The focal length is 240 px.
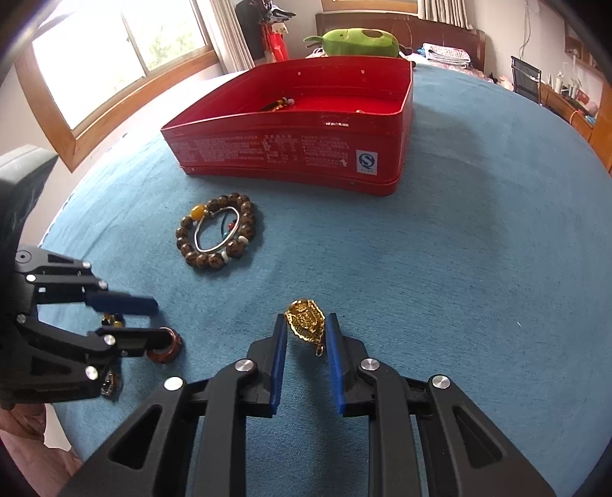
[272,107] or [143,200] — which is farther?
[272,107]

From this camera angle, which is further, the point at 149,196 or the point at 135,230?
the point at 149,196

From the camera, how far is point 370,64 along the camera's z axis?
0.24 m

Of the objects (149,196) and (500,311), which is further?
(149,196)

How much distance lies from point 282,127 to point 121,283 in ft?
0.67

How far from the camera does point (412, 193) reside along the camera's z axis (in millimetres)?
168

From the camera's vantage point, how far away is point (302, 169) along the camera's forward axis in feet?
0.59

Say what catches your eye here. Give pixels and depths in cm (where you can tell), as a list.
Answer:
- ring [168, 349]
- red tin [287, 153]: 17.0 cm
- gold pendant [304, 325]: 12.4 cm
- green plush toy [356, 42]

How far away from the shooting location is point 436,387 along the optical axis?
0.202 feet

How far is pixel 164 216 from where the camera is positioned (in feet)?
0.69

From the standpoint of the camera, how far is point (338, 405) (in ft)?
0.23

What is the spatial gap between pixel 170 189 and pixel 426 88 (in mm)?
433

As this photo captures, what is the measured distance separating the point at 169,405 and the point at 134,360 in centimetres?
12.8

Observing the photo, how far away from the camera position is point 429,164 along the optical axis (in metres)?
0.18

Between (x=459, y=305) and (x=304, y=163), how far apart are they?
0.15 m

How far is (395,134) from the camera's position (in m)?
0.13

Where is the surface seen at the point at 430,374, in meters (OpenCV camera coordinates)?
(0.068, 0.062, 0.103)

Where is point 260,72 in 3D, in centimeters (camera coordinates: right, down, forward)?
(-7.6, -31.3, 29.3)
